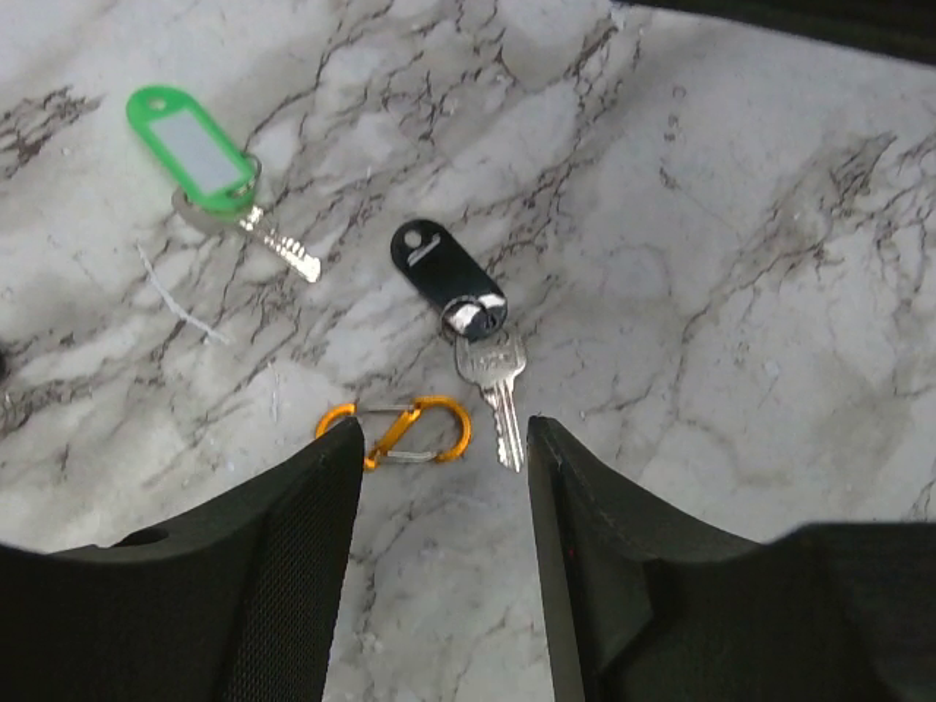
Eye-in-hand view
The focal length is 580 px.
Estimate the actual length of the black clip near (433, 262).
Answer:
That's around 4.8 cm.
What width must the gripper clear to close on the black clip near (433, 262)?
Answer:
2.2 cm wide.
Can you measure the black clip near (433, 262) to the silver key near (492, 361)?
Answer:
Approximately 4.0 cm.
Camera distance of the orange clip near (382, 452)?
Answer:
It's roughly 19.2 cm from the lens.
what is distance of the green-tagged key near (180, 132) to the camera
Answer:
About 18.2 cm from the camera.
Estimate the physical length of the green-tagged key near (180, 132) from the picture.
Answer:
5.1 cm or so.
